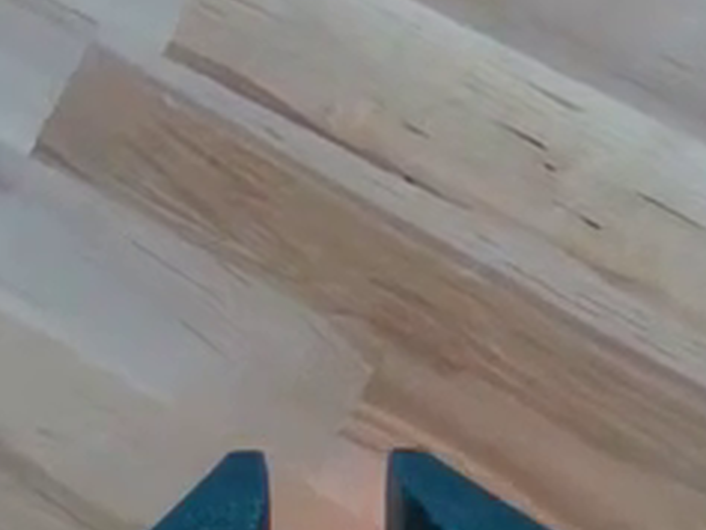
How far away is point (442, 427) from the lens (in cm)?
26.9

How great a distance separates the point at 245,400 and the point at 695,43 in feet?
0.519

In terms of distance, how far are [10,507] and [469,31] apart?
189mm

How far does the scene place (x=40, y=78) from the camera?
28.2 centimetres

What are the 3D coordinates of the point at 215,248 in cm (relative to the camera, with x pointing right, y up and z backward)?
(-4.0, 0.4, -27.6)

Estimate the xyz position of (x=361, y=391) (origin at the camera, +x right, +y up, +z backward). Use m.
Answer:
(0.002, -0.036, -0.270)

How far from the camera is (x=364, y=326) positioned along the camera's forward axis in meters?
0.272

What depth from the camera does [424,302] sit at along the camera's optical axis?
273mm

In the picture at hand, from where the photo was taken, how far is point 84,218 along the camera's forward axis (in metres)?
0.277

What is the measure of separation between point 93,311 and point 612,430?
14.8cm

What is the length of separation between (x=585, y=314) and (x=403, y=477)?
0.607 ft

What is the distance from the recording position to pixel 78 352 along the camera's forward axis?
273mm

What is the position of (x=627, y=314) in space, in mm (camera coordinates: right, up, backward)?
(73, -14, -272)

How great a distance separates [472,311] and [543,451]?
43 millimetres

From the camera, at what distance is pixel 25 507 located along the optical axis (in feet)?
0.878

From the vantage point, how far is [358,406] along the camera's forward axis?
0.885 feet

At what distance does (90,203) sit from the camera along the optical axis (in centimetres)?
27.8

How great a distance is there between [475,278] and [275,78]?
0.080m
